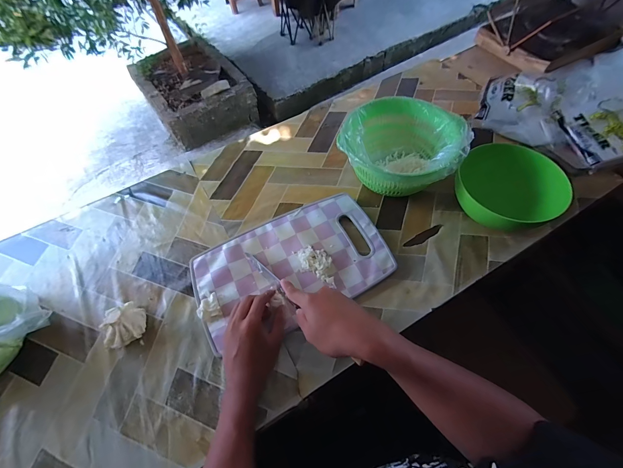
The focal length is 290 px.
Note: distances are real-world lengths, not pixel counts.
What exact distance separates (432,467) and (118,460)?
41.9 centimetres

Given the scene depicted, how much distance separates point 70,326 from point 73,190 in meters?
2.026

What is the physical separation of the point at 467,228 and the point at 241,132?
2.065 meters

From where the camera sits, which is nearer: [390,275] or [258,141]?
[390,275]

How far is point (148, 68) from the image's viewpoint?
87.53 inches

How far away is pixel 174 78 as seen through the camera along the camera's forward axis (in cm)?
226.2

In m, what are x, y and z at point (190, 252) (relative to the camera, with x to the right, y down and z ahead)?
(-0.246, 0.037, 0.585)

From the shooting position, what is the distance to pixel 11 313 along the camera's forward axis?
18.53 inches

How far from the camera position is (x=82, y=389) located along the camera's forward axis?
46.3 cm

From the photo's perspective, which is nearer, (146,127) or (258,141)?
(258,141)

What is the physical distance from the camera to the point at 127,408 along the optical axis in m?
0.445

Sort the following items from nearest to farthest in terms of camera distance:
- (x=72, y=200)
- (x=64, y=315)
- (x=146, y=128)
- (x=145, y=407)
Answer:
(x=145, y=407) → (x=64, y=315) → (x=72, y=200) → (x=146, y=128)

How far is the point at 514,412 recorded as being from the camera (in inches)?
13.29

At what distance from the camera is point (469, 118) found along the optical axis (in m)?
0.734

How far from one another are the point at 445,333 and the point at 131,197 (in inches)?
46.11

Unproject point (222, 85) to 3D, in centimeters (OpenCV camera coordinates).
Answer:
(-62.0, -103.7, 198.3)

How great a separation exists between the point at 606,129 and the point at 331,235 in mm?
656

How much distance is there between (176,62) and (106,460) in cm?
238.2

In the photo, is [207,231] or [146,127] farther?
[146,127]

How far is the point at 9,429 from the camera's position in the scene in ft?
1.443

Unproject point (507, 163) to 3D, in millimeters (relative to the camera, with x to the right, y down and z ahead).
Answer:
(409, -148, 591)

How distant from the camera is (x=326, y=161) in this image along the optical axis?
694 mm

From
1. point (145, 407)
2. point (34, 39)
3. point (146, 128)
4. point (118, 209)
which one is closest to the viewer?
point (145, 407)
